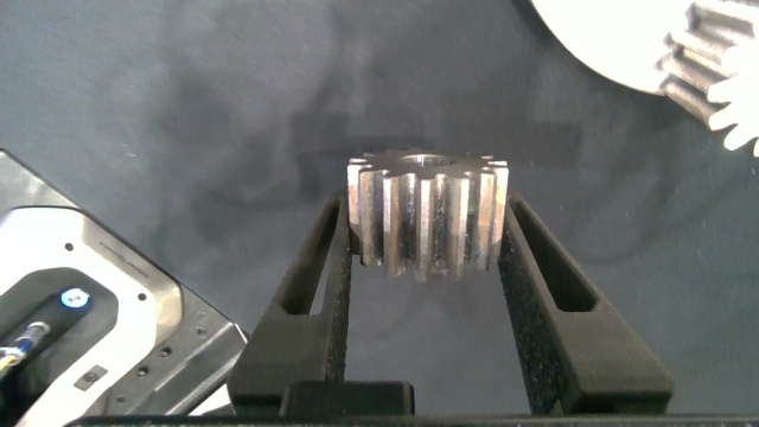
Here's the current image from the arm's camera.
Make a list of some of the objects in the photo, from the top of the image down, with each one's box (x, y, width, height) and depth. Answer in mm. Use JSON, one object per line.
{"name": "white round plate", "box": [532, 0, 161, 95], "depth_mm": 115}
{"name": "white metal machine part", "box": [0, 151, 245, 276], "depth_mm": 308}

